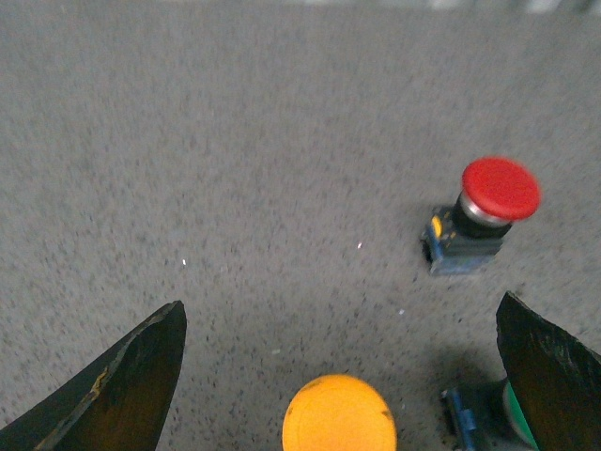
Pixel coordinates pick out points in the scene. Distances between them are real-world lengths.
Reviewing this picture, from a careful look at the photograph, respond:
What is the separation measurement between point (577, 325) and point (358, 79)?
0.859ft

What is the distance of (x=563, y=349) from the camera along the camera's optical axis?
0.079 meters

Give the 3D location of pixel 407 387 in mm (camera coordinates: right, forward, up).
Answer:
(58, 201, -84)

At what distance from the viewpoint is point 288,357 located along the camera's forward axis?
20.7cm

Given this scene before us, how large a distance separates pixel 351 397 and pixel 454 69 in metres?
0.349

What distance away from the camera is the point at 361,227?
0.256 m

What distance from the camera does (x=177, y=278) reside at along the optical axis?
0.231 meters

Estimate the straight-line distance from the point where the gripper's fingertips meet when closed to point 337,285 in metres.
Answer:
0.132

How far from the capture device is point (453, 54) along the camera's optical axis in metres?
0.381

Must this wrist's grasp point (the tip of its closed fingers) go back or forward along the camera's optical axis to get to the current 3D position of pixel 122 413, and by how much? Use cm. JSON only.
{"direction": "back", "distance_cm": 3.0}

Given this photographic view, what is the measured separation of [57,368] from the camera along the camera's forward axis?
0.653 ft

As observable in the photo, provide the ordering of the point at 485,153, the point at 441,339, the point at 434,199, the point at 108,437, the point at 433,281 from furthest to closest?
the point at 485,153, the point at 434,199, the point at 433,281, the point at 441,339, the point at 108,437

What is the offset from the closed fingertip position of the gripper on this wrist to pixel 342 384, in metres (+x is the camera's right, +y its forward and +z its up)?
(0.006, 0.029, -0.032)

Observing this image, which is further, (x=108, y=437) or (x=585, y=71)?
(x=585, y=71)

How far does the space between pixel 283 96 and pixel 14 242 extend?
0.231 metres

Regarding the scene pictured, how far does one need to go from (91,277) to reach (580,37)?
53.4cm

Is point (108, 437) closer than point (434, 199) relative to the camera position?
Yes

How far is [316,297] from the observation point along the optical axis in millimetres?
227

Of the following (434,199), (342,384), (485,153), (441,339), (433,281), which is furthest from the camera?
(485,153)

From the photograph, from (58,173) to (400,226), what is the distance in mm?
251

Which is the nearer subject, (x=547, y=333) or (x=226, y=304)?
(x=547, y=333)

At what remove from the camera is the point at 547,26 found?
0.422 metres

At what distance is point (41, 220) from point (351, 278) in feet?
0.690

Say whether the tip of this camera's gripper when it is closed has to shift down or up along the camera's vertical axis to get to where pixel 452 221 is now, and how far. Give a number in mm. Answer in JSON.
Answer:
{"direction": "up", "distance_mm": 27}

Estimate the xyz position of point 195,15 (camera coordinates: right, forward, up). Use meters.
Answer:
(-0.114, 0.406, 0.235)

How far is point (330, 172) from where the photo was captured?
0.283m

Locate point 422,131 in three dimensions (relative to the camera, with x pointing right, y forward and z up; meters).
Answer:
(0.102, 0.313, 0.084)
